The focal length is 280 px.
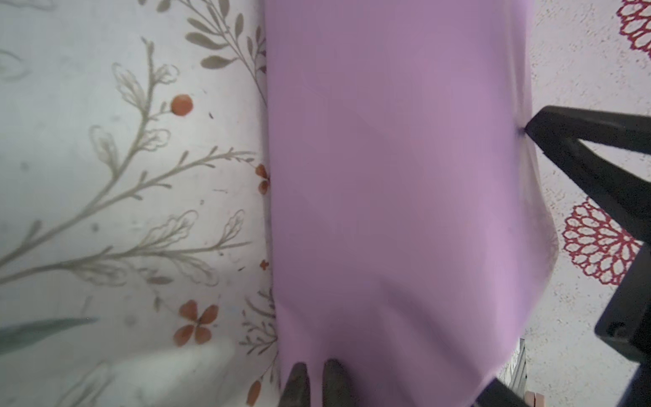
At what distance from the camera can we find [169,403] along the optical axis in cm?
7.7

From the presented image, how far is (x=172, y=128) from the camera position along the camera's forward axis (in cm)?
8.4

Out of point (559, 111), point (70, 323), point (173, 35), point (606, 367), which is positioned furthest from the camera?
point (606, 367)

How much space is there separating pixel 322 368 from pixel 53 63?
0.10m

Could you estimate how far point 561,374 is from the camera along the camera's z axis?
1.731 feet

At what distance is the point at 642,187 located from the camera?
11.2cm

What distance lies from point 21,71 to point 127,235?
39 mm

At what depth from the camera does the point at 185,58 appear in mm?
88

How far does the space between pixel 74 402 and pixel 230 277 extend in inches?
1.76

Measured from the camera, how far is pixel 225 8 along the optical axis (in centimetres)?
9.9

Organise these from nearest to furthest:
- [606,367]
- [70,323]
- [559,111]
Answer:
[70,323]
[559,111]
[606,367]

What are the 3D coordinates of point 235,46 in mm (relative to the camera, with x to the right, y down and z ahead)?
(-31, -51, 101)

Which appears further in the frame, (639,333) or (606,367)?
(606,367)

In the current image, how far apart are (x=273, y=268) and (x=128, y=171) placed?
55mm

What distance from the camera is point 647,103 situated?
47.7 centimetres

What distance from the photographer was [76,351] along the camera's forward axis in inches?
2.51

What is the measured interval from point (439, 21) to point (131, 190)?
97mm

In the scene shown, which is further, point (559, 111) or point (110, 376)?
point (559, 111)

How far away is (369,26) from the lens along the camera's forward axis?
3.52 inches

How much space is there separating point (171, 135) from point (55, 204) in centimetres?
3.2

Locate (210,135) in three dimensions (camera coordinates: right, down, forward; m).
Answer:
(-0.037, -0.021, 0.093)

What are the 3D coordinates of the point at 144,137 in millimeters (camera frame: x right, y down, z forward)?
(-50, -17, 78)

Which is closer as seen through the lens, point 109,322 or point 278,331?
point 109,322
